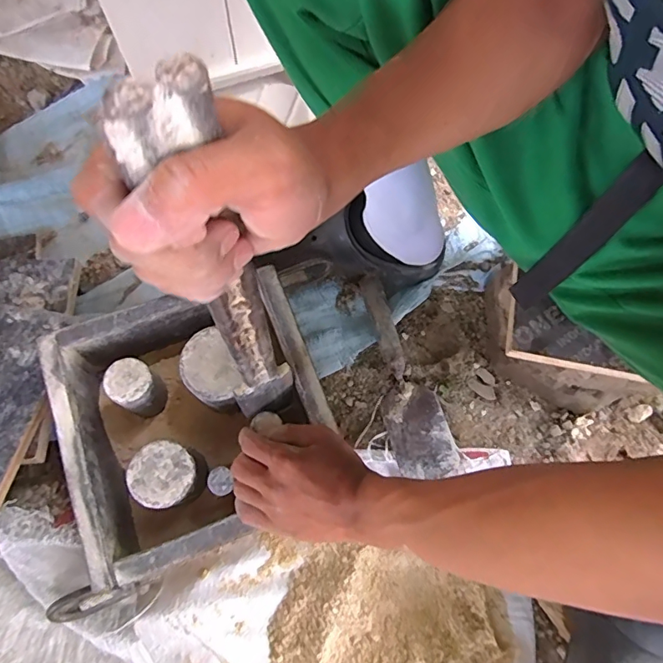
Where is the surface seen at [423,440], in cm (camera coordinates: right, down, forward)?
(10.7, 12.6, 55.8)

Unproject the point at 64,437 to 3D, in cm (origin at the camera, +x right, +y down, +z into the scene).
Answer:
(-23.8, 9.5, 43.0)

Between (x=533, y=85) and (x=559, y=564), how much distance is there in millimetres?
258

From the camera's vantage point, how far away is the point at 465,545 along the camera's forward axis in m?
0.25

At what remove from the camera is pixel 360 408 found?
0.58 m

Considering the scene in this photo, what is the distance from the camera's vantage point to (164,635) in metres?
0.47

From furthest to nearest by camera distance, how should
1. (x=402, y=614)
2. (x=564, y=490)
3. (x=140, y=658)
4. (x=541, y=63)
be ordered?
(x=402, y=614) > (x=140, y=658) > (x=541, y=63) > (x=564, y=490)

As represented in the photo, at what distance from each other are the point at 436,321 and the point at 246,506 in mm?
341

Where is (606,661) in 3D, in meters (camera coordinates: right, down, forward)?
(0.225, 0.270, 0.394)

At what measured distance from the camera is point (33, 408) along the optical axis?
493 millimetres

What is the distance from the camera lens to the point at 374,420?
0.57 metres

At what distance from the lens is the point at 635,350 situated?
1.091 ft

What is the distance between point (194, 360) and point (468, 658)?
0.39 m

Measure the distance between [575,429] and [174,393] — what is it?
0.46m

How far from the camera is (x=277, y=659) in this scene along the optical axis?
0.47 metres

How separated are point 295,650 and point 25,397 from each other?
372 mm

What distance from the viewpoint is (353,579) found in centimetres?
48.5

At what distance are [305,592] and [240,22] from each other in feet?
1.83

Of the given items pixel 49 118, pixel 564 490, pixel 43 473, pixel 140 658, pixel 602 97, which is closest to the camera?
pixel 564 490

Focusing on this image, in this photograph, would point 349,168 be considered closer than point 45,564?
Yes

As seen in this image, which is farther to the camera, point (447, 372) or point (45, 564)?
point (447, 372)

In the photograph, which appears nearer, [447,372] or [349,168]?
[349,168]

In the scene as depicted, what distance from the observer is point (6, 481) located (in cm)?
46.6
